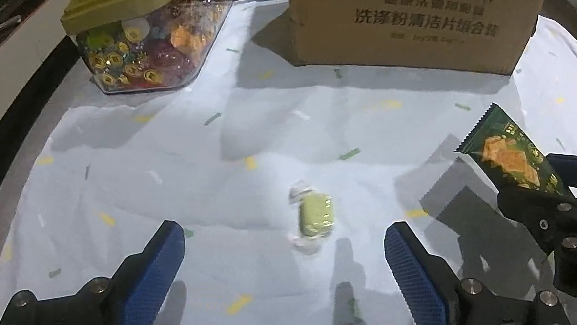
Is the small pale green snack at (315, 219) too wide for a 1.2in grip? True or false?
false
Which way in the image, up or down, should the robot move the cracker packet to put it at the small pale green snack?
down
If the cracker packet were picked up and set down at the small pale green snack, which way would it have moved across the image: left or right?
left
